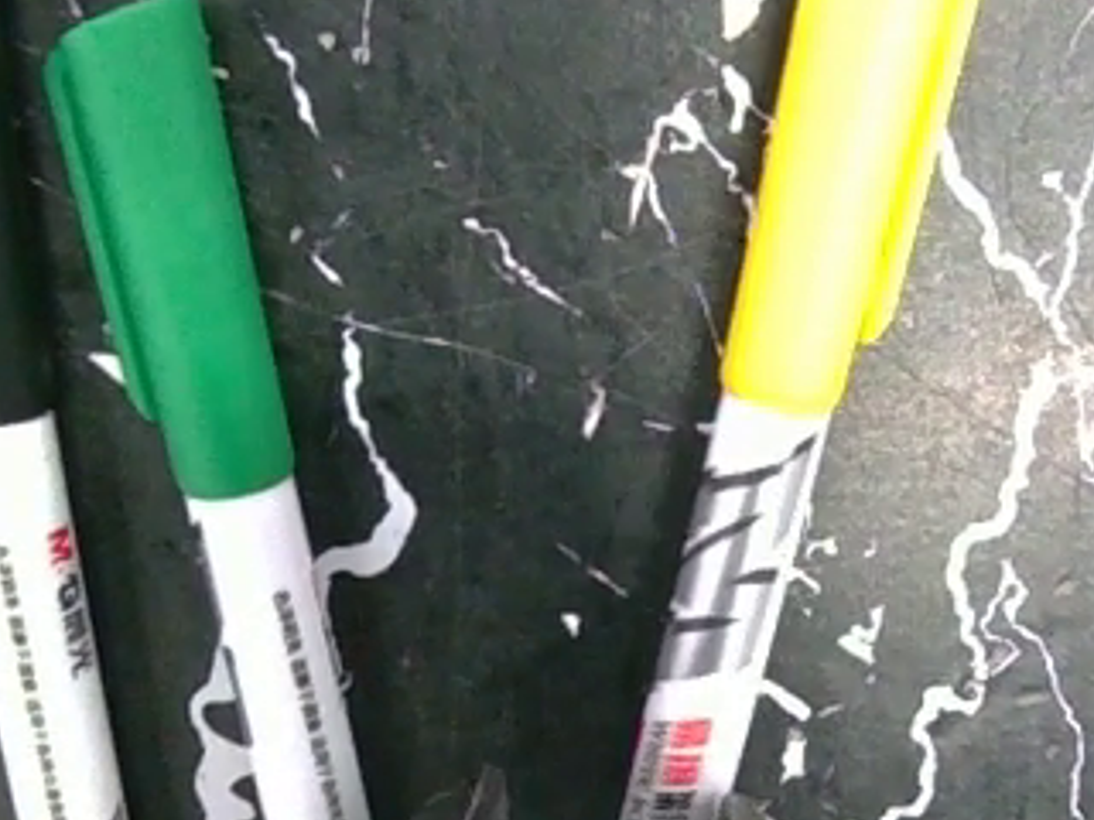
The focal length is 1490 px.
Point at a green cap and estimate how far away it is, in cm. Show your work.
Location: (135, 90)
Endpoints: (115, 12), (235, 493)
Span in pixels = sqrt((235 - 115)**2 + (493 - 12)**2) = 496 px
Actual span ~ 4.0 cm
Depth = focal length * actual span / span in pixels = 1490 * 4.0 / 496 = 12.0 cm
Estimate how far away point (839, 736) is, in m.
0.155
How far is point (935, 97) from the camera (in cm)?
12.2
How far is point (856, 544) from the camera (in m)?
0.145
